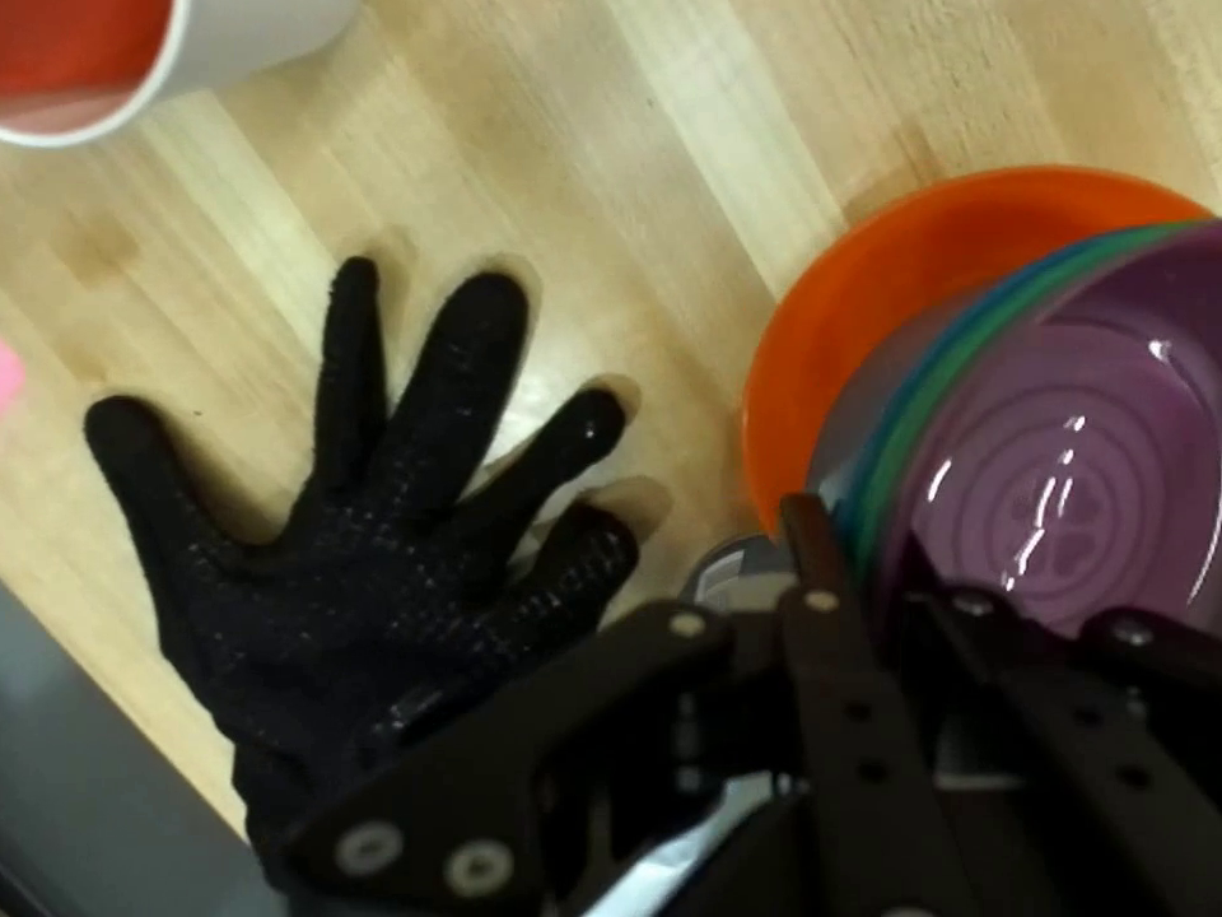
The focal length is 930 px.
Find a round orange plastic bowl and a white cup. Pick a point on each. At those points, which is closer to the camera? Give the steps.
Round orange plastic bowl: pixel (985, 220), depth ≈ 21.8 cm
White cup: pixel (233, 36), depth ≈ 19.0 cm
Comparison: 19.0 < 21.8
Answer: white cup
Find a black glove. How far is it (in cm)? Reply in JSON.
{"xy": [346, 628], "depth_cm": 30.0}
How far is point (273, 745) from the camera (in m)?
0.316
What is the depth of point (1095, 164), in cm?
22.4
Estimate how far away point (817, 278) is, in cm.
22.5
